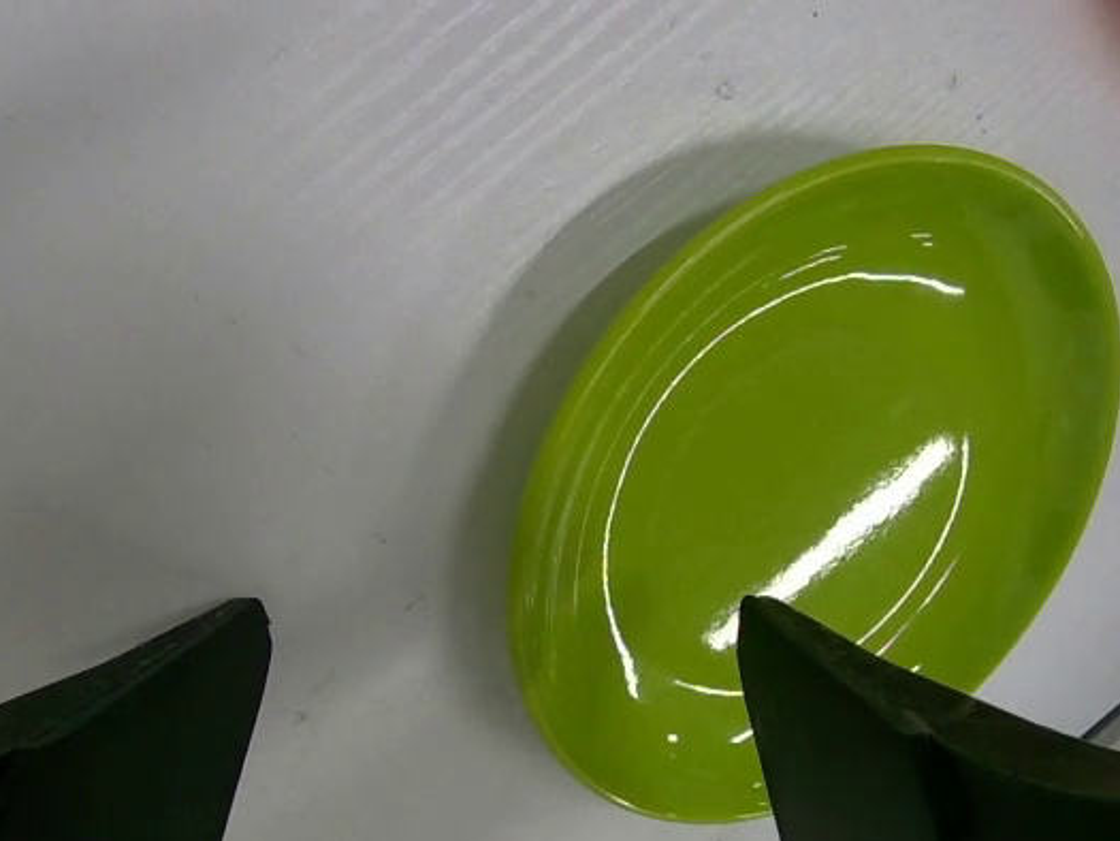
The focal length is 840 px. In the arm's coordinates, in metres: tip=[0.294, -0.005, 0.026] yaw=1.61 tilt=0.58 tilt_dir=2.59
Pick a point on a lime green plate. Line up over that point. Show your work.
Lime green plate: at (848, 415)
Where the gripper would land: (472, 577)
Error right in the picture ≈ 0.081 m
Error up in the picture ≈ 0.025 m
Picture right, in the arm's axes = (cos(yaw), sin(yaw)) = (cos(1.61), sin(1.61)) = (-0.039, 0.999)
Picture up, in the arm's axes = (-sin(yaw), cos(yaw)) = (-0.999, -0.039)
Move = error right × picture right + error up × picture up = 0.081 × (-0.039, 0.999) + 0.025 × (-0.999, -0.039) = (-0.028, 0.080) m
New position = tip + move = (0.294, -0.005) + (-0.028, 0.080) = (0.266, 0.075) m
Distance to move = √((-0.028)² + 0.080²) = 0.085 m
Already lined up (within 0.02 m)? 0.085 ≥ 0.02, so no
